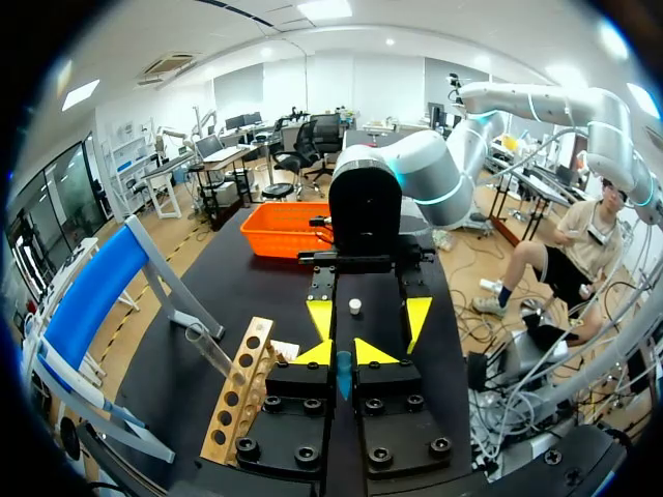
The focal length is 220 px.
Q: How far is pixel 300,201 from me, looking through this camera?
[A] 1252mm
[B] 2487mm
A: [B] 2487mm
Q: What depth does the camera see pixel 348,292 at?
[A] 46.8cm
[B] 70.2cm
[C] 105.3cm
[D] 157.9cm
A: [A] 46.8cm
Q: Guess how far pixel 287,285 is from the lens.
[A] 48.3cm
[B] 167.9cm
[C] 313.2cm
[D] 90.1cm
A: [A] 48.3cm
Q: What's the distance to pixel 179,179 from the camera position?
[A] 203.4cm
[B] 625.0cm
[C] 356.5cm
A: [C] 356.5cm
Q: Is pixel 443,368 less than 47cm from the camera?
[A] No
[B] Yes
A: [B] Yes
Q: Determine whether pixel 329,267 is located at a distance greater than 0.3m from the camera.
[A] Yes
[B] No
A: [B] No
